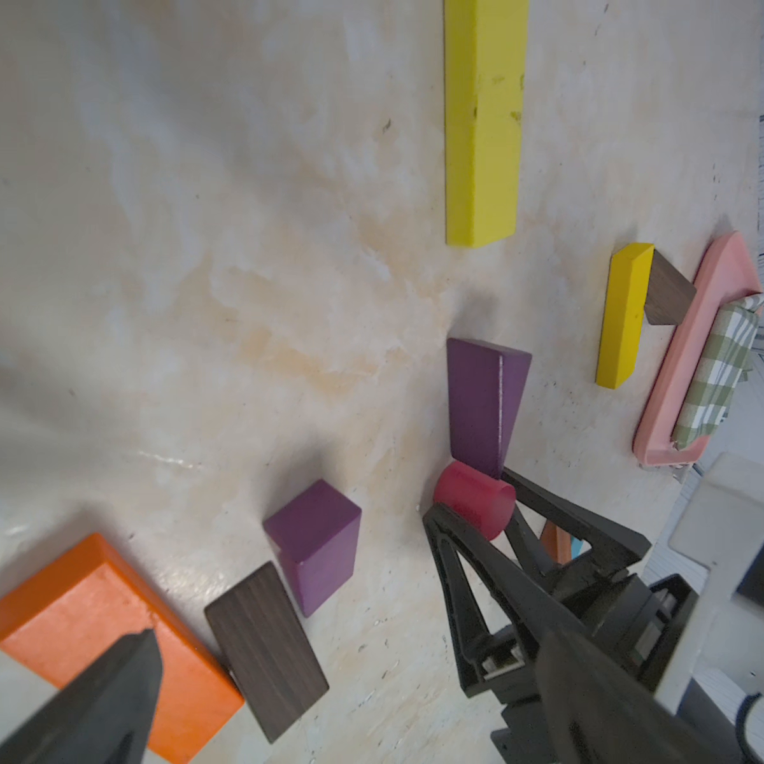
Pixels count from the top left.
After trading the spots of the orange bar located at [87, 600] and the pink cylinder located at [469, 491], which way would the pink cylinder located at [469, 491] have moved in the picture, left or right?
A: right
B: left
B
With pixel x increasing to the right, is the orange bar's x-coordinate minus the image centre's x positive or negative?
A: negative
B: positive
A
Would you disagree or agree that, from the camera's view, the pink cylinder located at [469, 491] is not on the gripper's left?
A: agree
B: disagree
A
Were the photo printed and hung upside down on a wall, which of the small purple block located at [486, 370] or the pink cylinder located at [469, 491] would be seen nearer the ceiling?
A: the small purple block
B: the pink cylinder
B
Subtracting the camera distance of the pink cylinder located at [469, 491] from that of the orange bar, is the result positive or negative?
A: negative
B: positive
A
